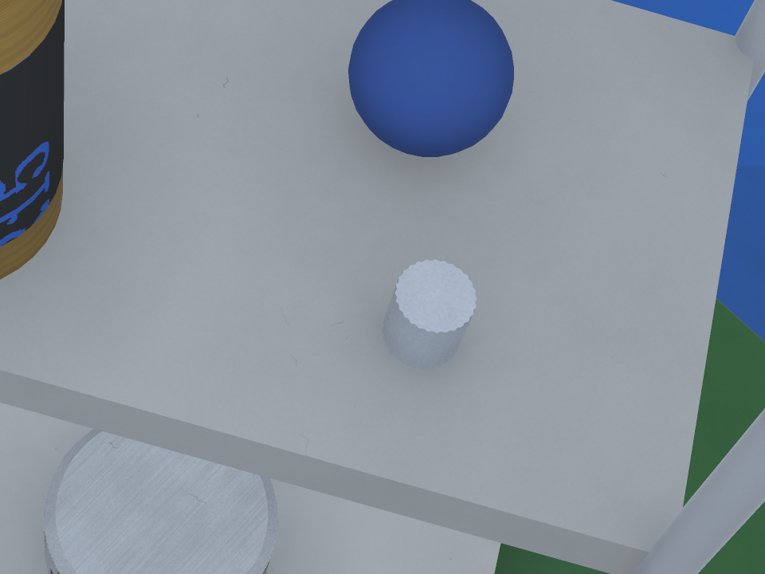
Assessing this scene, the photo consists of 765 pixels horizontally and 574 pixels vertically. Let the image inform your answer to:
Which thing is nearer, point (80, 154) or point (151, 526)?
point (80, 154)

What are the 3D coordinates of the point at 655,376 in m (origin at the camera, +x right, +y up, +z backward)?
(0.065, -0.021, -0.429)

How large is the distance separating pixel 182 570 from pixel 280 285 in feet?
0.822

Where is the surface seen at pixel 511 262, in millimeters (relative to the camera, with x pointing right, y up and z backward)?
(31, 6, -437)

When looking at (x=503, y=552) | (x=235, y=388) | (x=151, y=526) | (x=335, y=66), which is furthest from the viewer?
(x=503, y=552)

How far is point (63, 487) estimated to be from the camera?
0.656 m

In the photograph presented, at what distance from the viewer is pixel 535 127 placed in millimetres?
457

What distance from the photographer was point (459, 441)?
0.413 metres

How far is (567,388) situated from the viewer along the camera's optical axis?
423 millimetres

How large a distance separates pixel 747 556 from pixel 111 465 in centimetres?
26.6

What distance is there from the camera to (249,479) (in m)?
0.669

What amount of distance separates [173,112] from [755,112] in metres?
0.646

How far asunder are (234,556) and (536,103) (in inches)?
10.16

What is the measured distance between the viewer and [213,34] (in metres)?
0.455

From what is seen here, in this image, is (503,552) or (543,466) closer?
(543,466)

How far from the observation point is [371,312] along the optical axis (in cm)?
42.5

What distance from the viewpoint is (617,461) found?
416mm
